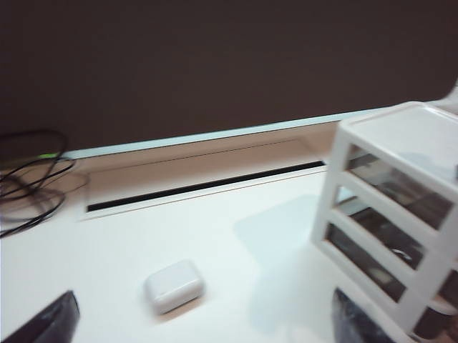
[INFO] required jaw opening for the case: 4 cm.
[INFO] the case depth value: 32 cm.
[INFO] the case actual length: 6 cm.
